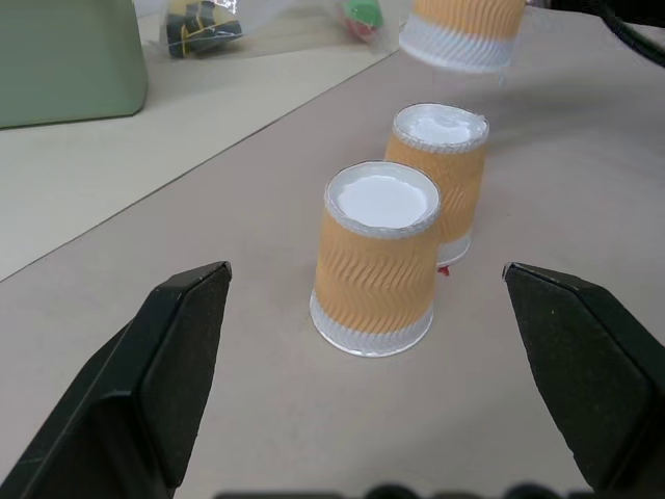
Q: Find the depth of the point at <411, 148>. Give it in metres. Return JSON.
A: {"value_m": 0.222}
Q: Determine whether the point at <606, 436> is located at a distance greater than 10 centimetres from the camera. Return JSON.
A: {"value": false}
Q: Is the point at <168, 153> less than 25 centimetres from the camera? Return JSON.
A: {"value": false}
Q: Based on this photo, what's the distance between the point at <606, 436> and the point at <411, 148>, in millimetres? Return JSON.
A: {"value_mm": 178}
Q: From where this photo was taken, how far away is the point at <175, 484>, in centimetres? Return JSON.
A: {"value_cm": 7.0}
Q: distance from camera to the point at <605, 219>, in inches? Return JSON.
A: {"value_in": 11.7}
